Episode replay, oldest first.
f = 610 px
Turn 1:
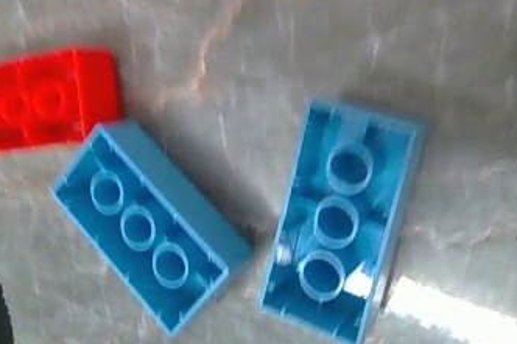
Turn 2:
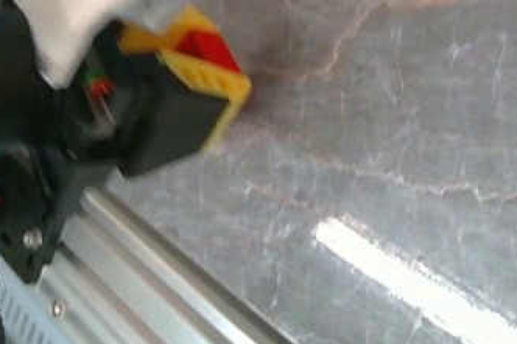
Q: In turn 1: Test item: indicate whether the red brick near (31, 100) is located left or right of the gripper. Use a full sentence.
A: Measured against the claw, the red brick near (31, 100) lies left.
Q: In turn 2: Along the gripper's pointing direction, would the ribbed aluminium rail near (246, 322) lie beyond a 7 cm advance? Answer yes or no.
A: Yes.
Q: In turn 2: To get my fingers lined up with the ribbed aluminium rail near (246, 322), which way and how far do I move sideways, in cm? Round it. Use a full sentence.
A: The left/right displacement of the ribbed aluminium rail near (246, 322) relative to the tool tip is 3 cm to the left.
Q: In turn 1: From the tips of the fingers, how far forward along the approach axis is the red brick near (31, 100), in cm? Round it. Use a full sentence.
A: The axial distance from the jaws to the red brick near (31, 100) is 12 cm.
